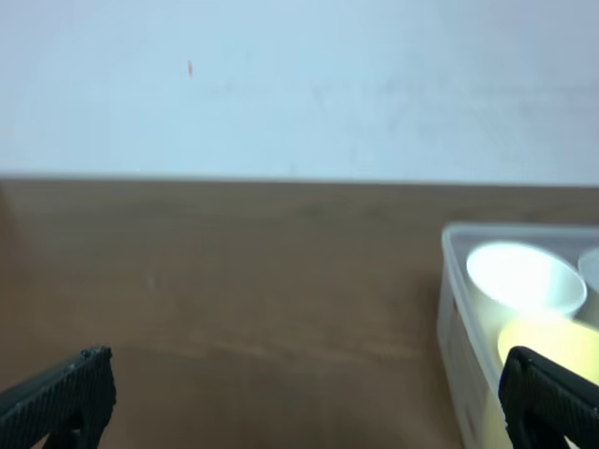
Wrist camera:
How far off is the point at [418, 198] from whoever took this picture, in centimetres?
57 centimetres
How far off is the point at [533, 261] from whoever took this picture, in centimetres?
29 centimetres
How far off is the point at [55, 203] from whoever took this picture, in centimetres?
58 centimetres
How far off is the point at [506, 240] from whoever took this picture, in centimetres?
32 centimetres
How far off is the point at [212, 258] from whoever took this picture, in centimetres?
46 centimetres
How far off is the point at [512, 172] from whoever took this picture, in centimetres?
59 centimetres
